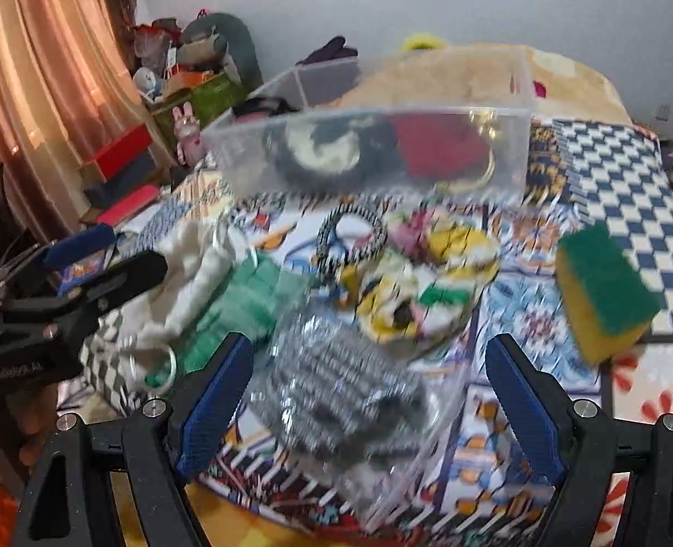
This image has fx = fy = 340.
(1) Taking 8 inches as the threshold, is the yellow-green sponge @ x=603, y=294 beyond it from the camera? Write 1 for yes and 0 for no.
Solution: 0
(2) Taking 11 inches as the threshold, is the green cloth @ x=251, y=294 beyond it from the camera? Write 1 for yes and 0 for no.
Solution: 0
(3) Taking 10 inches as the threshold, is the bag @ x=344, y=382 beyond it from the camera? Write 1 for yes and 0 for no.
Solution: 0
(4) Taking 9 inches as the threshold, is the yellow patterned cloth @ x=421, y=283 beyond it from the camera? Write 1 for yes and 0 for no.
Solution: 0
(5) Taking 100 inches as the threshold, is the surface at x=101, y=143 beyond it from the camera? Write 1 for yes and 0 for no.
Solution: 0
